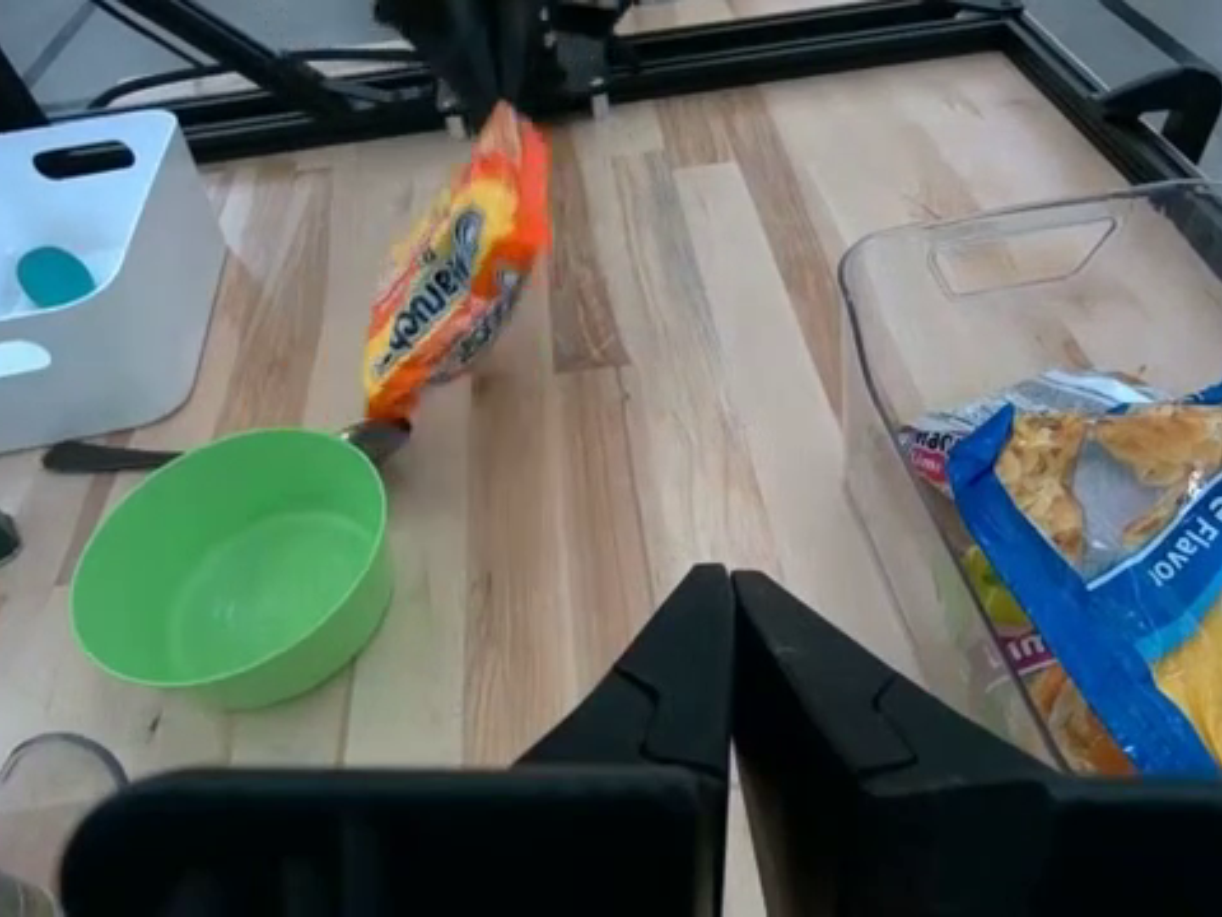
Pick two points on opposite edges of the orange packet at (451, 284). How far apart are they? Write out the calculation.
Physical span ≈ 13.6 cm
Endpoints: (367, 404), (546, 150)
Span in the image = √((546 - 367)² + (404 - 150)²) = 311 px
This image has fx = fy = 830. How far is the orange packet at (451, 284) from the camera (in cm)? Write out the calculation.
Distance = focal length · physical span / span in the image = 830 · 13.6 / 311 = 36.3 cm
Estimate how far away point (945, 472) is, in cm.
23.5
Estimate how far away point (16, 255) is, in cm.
50.2
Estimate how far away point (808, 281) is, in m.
0.46
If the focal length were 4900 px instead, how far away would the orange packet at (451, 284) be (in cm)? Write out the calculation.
Distance = focal length · physical span / span in the image = 4900 · 13.6 / 311 = 214.3 cm
